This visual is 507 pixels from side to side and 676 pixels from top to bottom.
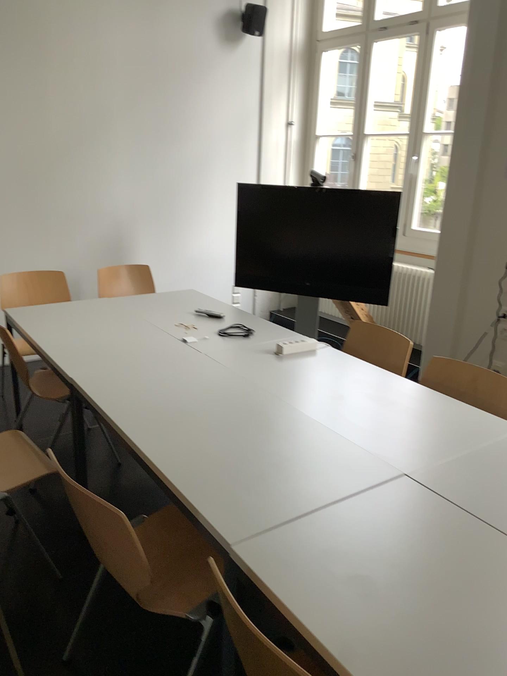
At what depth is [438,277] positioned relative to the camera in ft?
12.1

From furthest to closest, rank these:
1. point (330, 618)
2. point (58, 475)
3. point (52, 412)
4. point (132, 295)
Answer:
1. point (132, 295)
2. point (52, 412)
3. point (58, 475)
4. point (330, 618)

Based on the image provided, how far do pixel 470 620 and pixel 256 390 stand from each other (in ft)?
3.90

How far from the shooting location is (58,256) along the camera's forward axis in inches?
172

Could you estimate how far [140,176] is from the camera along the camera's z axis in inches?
180

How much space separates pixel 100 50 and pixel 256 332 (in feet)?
8.86

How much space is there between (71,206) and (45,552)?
284cm

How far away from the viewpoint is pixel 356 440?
1.81 metres

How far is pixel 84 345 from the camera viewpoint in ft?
8.43

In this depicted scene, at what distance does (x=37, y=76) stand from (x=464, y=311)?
3.35 meters

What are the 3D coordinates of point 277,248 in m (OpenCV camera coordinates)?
(0.20, -0.66, 4.49)

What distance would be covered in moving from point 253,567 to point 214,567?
117 millimetres

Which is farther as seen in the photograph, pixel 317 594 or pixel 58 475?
pixel 58 475

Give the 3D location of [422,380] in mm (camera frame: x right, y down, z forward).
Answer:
(725, 212, 2398)

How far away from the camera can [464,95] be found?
3379 millimetres

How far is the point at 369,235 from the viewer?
4.19m

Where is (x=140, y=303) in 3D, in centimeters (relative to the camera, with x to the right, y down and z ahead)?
(-66, -16, 332)

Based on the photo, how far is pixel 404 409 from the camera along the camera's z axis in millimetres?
2068

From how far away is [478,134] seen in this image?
340 cm

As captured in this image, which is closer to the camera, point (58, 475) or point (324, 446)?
point (324, 446)

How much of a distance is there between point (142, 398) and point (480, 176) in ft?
8.45

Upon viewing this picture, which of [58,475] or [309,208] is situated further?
[309,208]

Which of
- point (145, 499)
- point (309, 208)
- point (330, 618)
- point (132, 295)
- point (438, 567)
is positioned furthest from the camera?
point (309, 208)
